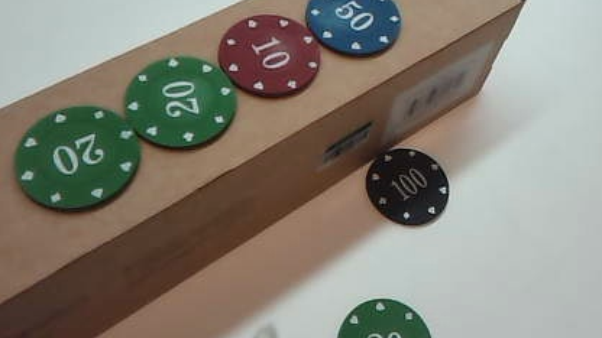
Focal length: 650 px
Q1. Planning a pinch grasp: is the chip near (408, 187) narrower than the 0.07m finger gap? Yes or no?
A1. yes

Q2. How far away does the chip near (408, 187) sit from the point where this was shot? Measure in m.
A2. 0.303m

